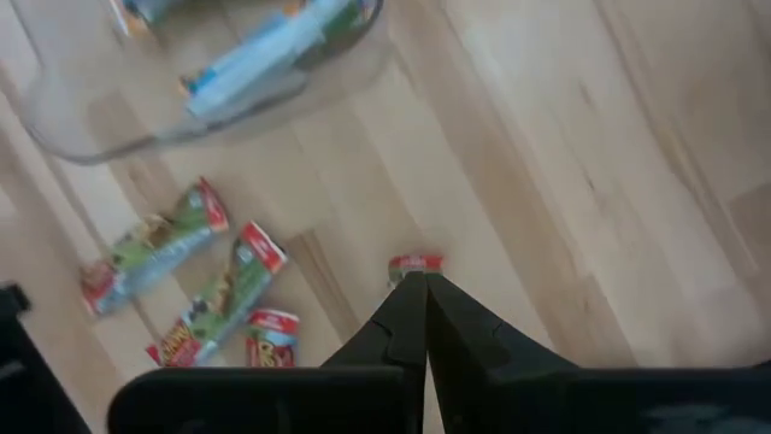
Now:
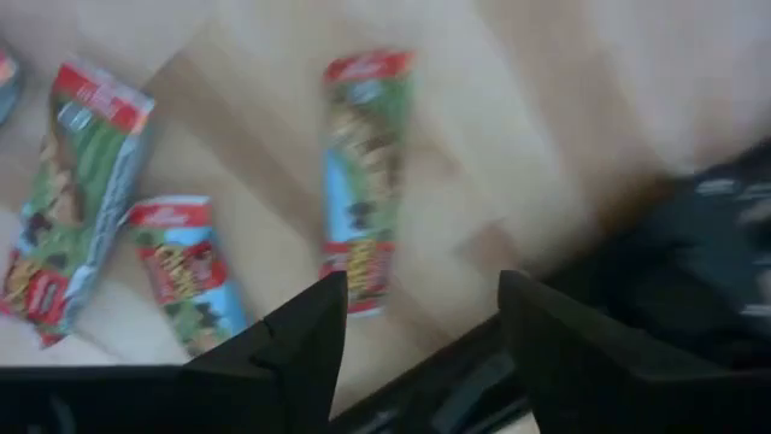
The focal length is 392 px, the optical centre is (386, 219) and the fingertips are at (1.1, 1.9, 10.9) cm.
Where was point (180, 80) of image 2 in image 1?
[305, 245]
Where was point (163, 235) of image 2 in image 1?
[265, 334]
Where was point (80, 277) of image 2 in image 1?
[207, 348]
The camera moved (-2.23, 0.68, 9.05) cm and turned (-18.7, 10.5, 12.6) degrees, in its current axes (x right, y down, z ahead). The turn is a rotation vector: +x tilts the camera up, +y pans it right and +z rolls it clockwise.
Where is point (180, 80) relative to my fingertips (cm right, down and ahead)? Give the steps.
In image 1: (305, 245)
Lens distortion: small
Without the rotation = (305, 245) rotated by (18.7, -10.5, -12.6) degrees = (217, 141)
Shift in y = 141 - 80 = 61 px
Pixels from centre = 141 - 219 = -78 px
Depth = (focal length * move down - pixels from centre * move ahead) / shift = (392 * 0.68 - (-78) * 9.05) / 61 = (266.56 - (-705.9)) / 61 = 972.46 / 61 = 15.9 cm
Right of the camera = (x - centre x) * depth / focal length = (180 - 386) * 15.9 / 392 = -8.4 cm
Down from the camera = (y - centre y) * depth / focal length = (80 - 219) * 15.9 / 392 = -5.6 cm
Offset = (right, down, depth) - fingertips = (-8.4, -5.6, 15.9) - (1.1, 1.9, 10.9) = (-9.5, -7.5, 5.0) cm
Would the fingertips close on that exact spot? no
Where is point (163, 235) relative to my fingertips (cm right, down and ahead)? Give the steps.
In image 1: (265, 334)
Lens distortion: small
Without the rotation = (265, 334) rotated by (18.7, -10.5, -12.6) degrees = (205, 239)
Shift in x = 205 - 163 = 42 px
Pixels from centre = 205 - 386 = -181 px
Depth = (focal length * move right - pixels from centre * move ahead) / shift = (392 * (-2.23) - (-181) * 9.05) / 42 = (-874.16 - (-1638.05)) / 42 = 763.89 / 42 = 18.2 cm
Right of the camera ≈ -10.5 cm
Down from the camera ≈ 0.8 cm
Offset = (right, down, depth) - fingertips = (-10.5, 0.8, 18.2) - (1.1, 1.9, 10.9) = (-11.6, -1.1, 7.3) cm
Would the fingertips close on that exact spot? no
